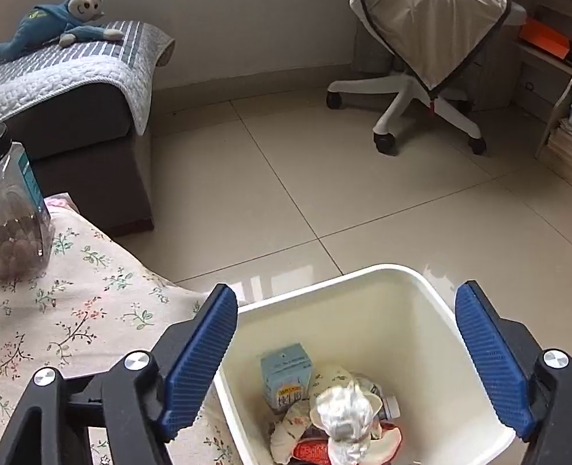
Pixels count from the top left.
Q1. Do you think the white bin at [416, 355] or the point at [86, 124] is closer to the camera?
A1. The white bin at [416, 355].

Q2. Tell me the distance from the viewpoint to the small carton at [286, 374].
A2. 13.9 in.

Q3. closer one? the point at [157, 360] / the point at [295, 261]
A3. The point at [157, 360].

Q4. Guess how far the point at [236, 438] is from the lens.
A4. 9.2 in.

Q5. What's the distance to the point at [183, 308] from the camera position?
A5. 13.6 in.

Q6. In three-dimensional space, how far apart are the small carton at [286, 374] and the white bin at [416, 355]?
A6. 5.7 in.

